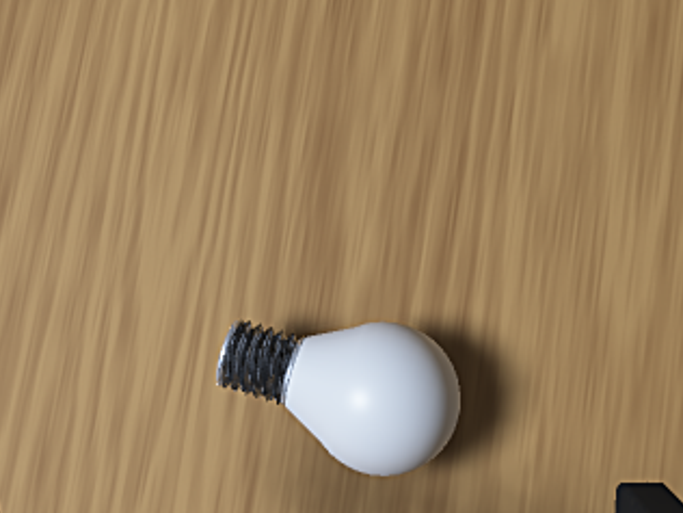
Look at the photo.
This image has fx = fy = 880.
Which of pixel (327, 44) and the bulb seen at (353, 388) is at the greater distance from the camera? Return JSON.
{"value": "pixel (327, 44)"}
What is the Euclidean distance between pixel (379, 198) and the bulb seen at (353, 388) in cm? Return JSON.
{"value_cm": 4.8}
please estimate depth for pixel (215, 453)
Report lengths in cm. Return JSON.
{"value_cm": 18.0}
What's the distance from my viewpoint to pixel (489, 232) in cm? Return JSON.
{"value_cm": 18.1}
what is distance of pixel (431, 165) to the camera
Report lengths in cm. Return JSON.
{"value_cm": 18.5}
